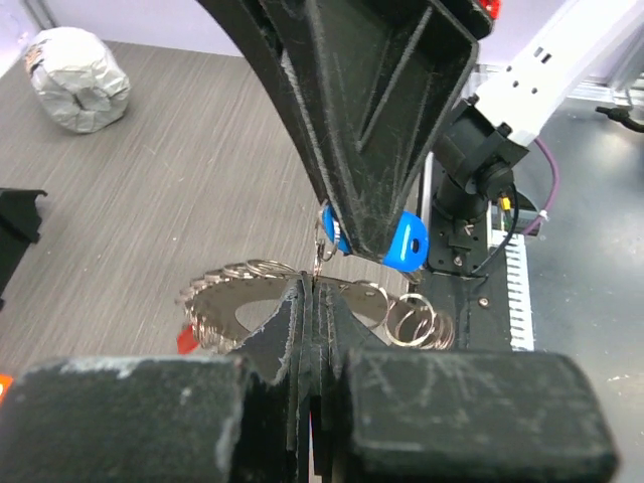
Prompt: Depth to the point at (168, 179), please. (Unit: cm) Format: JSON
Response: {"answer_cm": 54}

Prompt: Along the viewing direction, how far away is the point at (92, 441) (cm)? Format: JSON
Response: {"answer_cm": 3}

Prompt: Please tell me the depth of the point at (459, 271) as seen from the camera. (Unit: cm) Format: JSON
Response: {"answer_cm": 45}

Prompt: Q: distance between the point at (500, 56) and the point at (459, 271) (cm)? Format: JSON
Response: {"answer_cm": 42}

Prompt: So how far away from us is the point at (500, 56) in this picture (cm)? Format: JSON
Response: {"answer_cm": 65}

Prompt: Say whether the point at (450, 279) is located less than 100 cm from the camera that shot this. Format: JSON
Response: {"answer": true}

